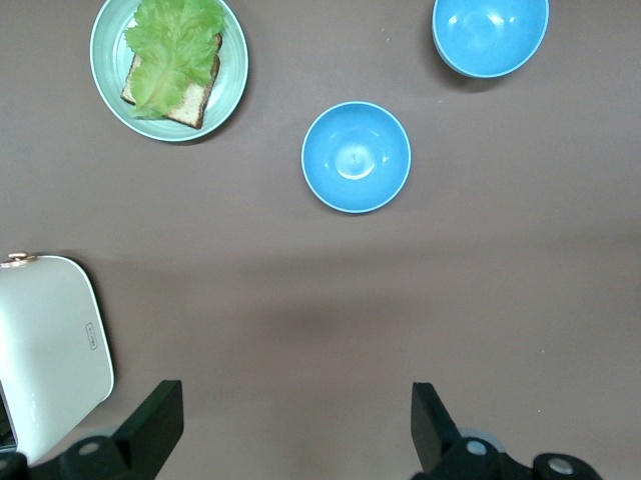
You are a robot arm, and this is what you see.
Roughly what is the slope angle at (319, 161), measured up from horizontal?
~37°
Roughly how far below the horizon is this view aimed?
~80°
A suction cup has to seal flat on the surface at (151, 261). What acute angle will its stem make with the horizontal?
~90°
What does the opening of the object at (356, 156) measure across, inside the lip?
~12.1 centimetres
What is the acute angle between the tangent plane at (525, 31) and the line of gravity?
~37°
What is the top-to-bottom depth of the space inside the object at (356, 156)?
~3.7 centimetres
